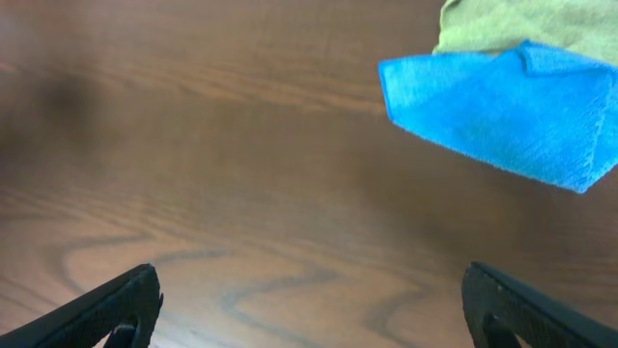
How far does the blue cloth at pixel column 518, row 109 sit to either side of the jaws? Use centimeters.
right 21.7 cm
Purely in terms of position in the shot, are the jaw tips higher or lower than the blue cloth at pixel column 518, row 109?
lower
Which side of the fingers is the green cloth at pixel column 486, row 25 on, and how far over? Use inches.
right 7.7 in
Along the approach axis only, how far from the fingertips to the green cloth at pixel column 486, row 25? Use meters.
0.308 m
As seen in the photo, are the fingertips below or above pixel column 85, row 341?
above
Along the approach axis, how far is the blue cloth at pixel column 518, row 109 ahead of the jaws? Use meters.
0.249 m
